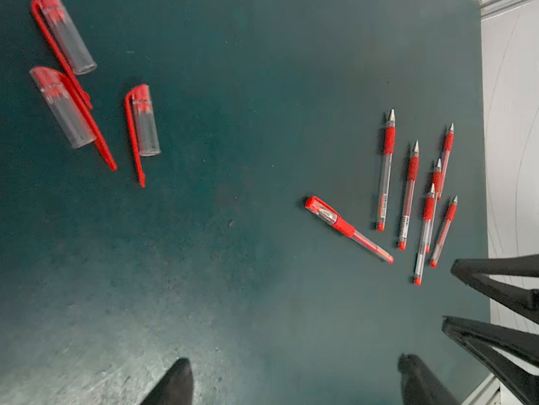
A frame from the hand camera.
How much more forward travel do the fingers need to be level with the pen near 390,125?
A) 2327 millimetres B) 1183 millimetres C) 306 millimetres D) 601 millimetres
C
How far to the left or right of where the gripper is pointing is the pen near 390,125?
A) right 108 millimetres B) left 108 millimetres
A
